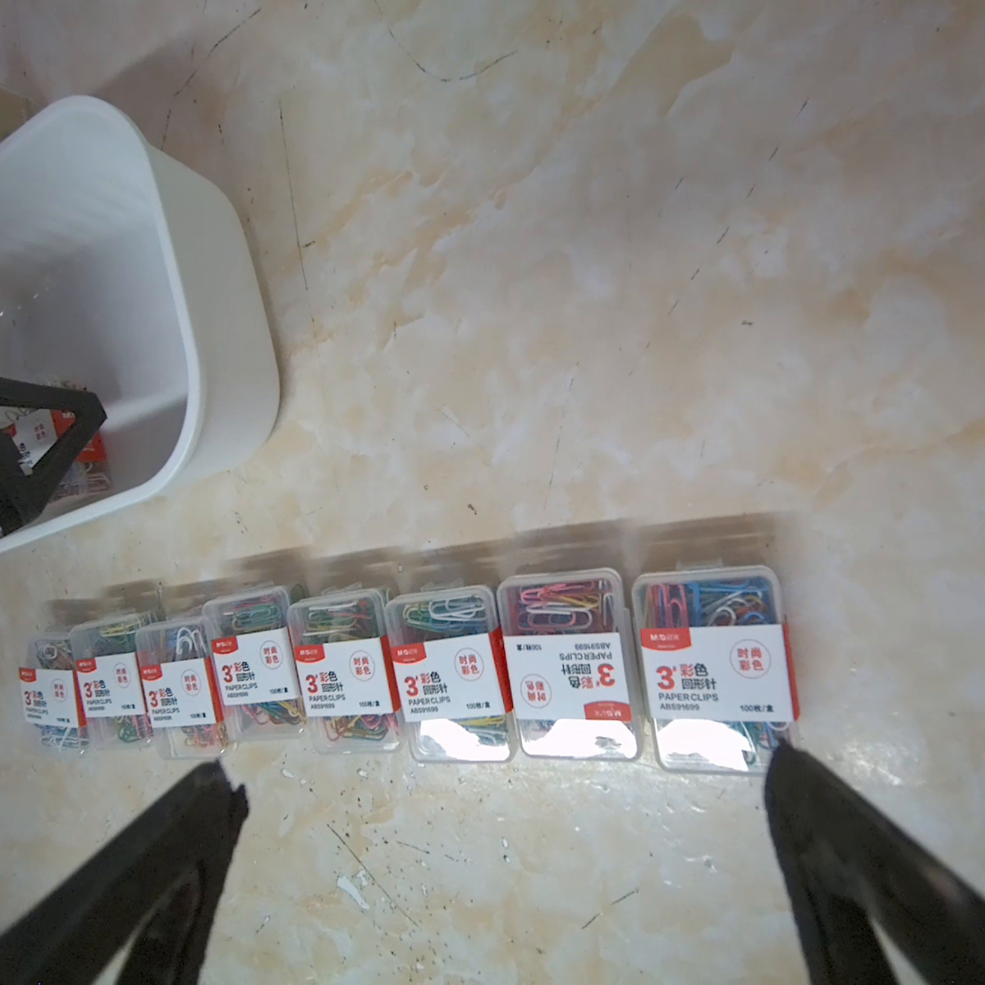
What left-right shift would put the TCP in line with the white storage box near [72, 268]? 10.4 in left, more or less.
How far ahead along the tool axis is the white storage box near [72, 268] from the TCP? Close to 11.4 in.
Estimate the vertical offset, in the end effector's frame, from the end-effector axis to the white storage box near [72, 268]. About 1.8 in up.
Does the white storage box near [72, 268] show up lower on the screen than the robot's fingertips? No.
